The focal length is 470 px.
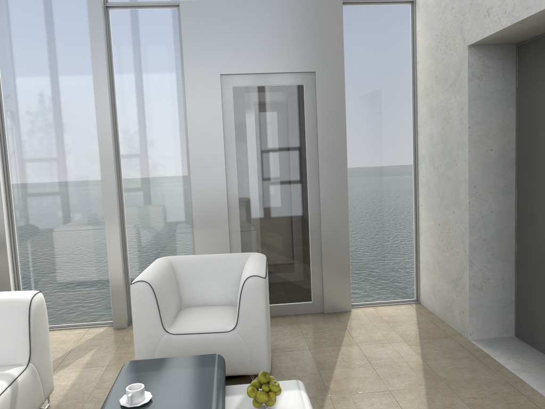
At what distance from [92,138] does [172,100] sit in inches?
29.3

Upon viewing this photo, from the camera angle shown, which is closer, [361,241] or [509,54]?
[509,54]

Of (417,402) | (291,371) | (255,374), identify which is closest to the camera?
(417,402)

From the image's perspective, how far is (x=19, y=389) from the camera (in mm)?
2337

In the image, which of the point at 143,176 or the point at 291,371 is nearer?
the point at 291,371

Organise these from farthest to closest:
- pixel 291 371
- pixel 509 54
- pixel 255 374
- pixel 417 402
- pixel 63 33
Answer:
pixel 63 33
pixel 509 54
pixel 291 371
pixel 255 374
pixel 417 402

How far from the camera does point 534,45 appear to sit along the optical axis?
309cm

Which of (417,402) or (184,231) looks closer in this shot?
(417,402)

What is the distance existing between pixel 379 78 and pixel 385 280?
1821 millimetres

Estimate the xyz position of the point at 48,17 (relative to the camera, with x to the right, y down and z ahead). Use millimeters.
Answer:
(-1837, -1527, 3864)

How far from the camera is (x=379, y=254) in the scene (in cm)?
431

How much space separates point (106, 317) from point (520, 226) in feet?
11.2

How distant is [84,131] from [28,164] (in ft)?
1.78

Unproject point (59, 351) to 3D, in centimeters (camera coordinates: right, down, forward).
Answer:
(-162, 112, 359)

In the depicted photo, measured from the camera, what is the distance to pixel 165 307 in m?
2.92

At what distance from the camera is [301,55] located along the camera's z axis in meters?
3.96

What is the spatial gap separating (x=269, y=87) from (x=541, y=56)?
2.00 m

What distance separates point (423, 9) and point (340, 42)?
74 cm

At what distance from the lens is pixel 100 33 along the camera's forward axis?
380cm

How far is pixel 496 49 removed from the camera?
328cm

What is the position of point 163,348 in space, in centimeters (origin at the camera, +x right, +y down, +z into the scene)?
(-66, 87, 284)

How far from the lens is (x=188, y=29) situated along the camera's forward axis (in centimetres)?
386

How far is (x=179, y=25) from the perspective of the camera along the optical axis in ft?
13.0
